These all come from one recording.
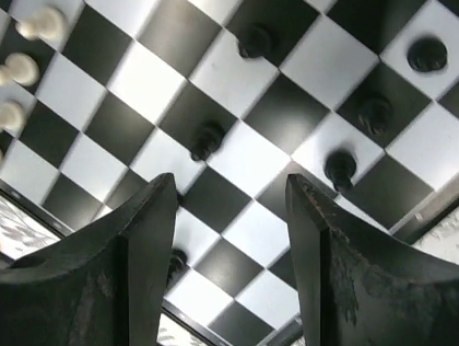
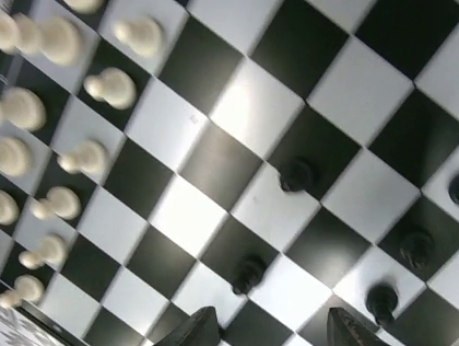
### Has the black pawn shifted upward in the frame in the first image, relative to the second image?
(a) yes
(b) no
a

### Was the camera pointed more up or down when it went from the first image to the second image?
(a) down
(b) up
b

